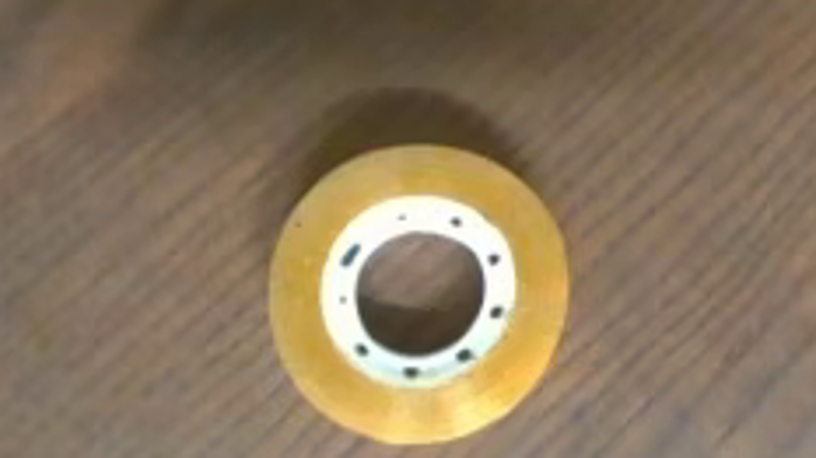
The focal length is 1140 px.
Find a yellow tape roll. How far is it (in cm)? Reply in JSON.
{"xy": [415, 400], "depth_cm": 20.8}
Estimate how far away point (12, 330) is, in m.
0.221
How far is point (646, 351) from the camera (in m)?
0.229
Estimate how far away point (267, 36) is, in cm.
22.9
